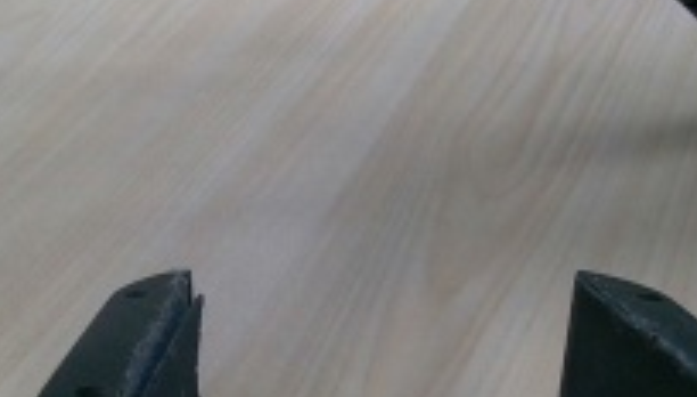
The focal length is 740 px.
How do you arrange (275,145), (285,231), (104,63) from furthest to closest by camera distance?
(104,63) → (275,145) → (285,231)

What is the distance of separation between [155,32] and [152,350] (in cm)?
19.2

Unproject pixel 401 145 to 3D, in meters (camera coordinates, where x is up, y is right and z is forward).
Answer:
(0.015, 0.015, 0.224)

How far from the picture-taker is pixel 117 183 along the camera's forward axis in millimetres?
207

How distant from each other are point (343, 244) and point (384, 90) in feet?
0.211

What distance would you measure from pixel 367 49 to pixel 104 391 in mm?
199

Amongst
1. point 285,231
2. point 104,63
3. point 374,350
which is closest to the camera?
point 374,350

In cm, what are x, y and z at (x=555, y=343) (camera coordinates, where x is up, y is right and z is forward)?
(-3.5, 5.0, 17.9)

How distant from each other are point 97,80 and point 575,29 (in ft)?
0.534

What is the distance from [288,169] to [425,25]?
8.4cm

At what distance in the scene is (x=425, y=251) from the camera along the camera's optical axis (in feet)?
0.646

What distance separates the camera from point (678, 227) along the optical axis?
208 mm

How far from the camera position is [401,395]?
0.168 metres

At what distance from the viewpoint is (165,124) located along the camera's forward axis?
0.224 m

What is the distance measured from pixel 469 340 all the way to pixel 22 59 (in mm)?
168

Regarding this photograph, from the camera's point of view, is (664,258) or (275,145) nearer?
(664,258)

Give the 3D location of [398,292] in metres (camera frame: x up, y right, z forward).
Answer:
(-0.024, 0.012, 0.187)

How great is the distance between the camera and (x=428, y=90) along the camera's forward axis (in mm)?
242

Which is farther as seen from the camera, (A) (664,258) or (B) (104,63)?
(B) (104,63)

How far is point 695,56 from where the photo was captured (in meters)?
0.261

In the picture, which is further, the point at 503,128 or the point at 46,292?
the point at 503,128

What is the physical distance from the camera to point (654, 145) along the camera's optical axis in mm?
230

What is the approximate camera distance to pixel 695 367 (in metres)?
0.076
